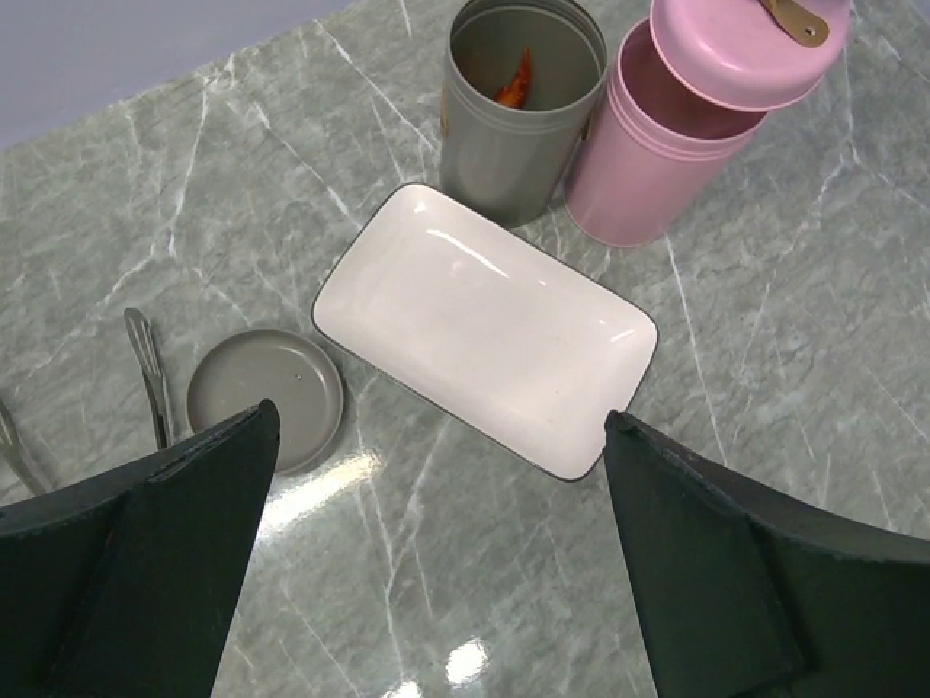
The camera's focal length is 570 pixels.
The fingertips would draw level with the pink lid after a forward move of 0.239 m.
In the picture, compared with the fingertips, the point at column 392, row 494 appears lower.
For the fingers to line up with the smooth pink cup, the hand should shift 0.130 m to the right.
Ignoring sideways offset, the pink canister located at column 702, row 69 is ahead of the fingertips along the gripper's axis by 0.239 m.
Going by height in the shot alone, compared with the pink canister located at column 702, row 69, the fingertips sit lower.
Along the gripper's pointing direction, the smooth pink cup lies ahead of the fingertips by 0.259 m.
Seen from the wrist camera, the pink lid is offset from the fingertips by 0.143 m to the right.
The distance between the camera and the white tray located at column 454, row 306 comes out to 0.469 m.
